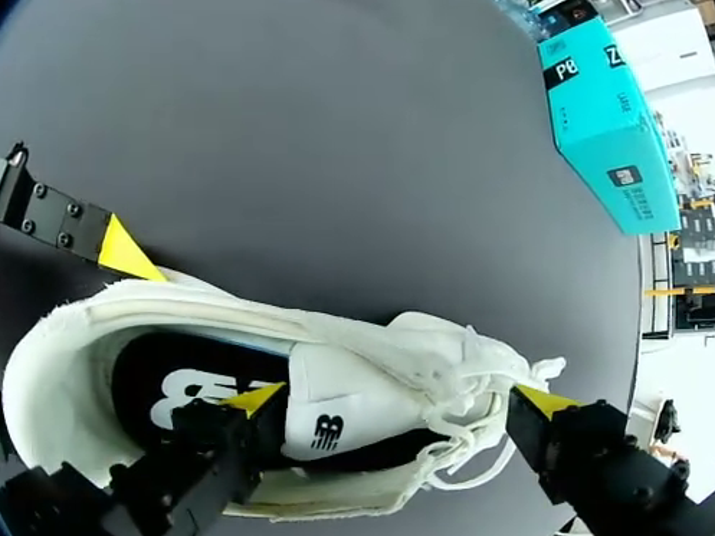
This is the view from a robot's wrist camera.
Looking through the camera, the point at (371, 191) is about 20 cm away.
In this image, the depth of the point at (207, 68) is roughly 16 cm.
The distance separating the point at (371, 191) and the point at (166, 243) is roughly 14 cm.
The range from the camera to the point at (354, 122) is 20 cm.
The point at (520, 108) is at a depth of 31 cm.
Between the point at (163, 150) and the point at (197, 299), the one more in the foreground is the point at (197, 299).
